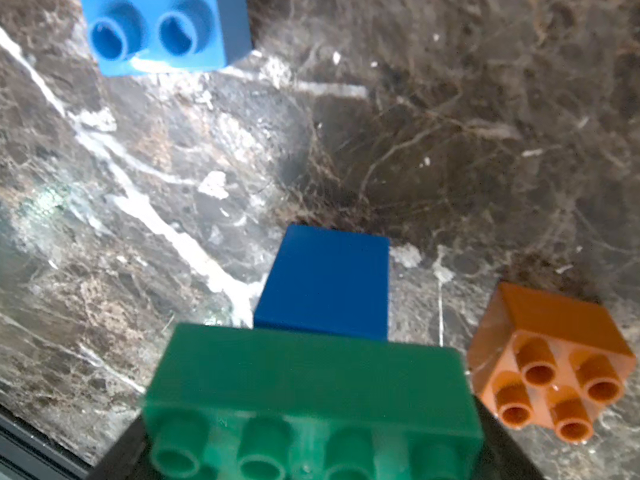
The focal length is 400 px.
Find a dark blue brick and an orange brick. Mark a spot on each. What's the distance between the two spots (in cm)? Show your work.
Dark blue brick: pixel (327, 282), depth ≈ 10.6 cm
Orange brick: pixel (551, 356), depth ≈ 10.6 cm
Difference in the image plane ≈ 6.3 cm
Depth difference = 10.6 - 10.6 = 0.0 cm
Total distance = √(difference in the image plane² + depth difference²) = √(6.3² + 0.0²) = 6.3 cm
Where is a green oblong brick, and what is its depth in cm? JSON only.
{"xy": [311, 393], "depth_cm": 7.8}
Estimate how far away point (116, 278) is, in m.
0.151
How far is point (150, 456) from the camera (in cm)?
7.7
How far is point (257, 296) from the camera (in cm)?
14.3
